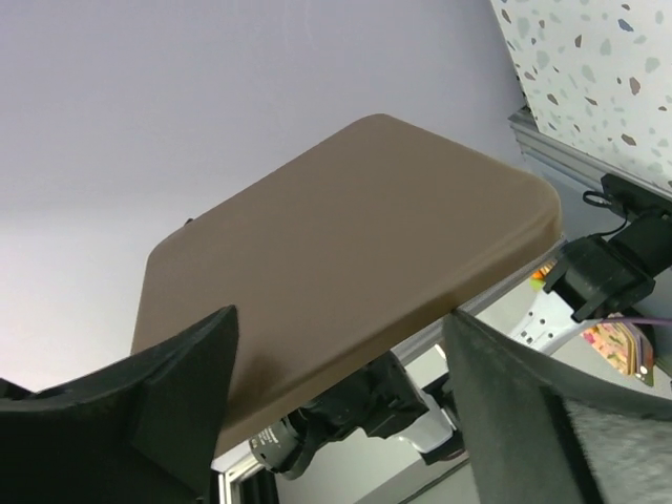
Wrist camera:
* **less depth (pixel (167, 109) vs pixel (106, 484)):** pixel (106, 484)
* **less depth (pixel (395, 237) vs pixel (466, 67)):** pixel (395, 237)
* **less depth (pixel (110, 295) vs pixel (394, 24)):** pixel (394, 24)
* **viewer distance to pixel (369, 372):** 14in
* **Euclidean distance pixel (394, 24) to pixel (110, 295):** 22in
